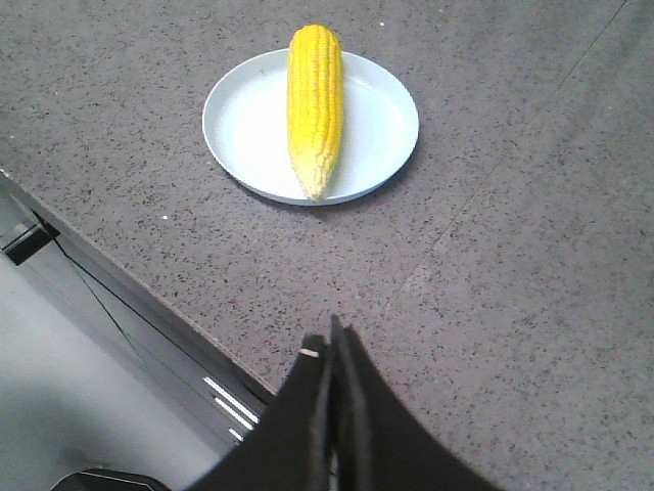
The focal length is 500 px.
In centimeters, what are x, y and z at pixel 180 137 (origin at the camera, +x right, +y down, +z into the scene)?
(-12.4, -8.3, 43.8)

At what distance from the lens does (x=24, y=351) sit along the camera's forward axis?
110.8cm

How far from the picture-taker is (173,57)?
498 mm

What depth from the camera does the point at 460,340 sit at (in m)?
0.343

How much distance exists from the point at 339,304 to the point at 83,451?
893mm

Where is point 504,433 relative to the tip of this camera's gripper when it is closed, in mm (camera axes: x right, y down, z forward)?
(107, 90, 193)

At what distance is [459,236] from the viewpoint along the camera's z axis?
1.281ft

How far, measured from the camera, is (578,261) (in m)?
0.382

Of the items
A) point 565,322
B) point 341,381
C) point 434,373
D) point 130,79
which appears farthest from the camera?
point 130,79

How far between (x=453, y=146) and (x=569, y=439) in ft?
0.805

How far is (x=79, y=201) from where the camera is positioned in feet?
1.296

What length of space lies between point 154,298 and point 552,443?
27.4 centimetres

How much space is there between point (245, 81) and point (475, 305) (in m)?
0.285

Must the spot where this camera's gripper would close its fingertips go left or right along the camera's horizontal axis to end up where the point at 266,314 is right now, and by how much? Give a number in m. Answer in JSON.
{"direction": "left", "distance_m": 0.043}

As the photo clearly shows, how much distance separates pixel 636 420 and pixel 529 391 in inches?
2.59

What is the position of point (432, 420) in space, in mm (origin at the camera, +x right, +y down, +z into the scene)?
(67, 115, 312)

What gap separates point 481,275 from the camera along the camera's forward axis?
1.220ft

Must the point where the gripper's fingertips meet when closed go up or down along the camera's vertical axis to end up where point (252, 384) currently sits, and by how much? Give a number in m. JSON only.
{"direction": "down", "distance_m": 0.069}

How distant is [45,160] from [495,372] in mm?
382

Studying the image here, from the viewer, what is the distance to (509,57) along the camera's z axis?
51.9 cm

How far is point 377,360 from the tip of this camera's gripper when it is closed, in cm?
22.4

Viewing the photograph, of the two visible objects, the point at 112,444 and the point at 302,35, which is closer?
the point at 302,35

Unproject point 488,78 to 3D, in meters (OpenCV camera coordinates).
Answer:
(0.163, -0.153, 0.500)

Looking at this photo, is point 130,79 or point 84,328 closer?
point 130,79

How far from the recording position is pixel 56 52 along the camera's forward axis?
0.494 metres

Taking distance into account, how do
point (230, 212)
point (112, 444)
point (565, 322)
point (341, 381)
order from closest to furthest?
1. point (341, 381)
2. point (565, 322)
3. point (230, 212)
4. point (112, 444)
